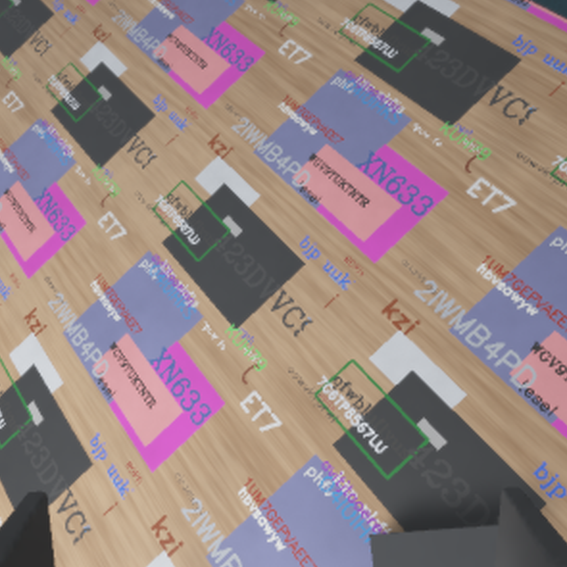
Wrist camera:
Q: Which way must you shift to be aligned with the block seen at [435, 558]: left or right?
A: For the block seen at [435, 558], it's right.
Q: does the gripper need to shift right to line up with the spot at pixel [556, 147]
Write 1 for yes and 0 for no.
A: 1
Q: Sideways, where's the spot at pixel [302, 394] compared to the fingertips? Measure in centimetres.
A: About 2.6 cm to the right.
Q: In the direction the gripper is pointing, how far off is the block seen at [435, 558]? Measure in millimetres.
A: 201 mm along the approach axis.
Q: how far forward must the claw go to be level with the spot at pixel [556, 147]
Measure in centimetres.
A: The spot at pixel [556, 147] is 36.4 cm ahead.
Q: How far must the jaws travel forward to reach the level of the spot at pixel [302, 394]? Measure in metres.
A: 0.318 m from the fingertips.
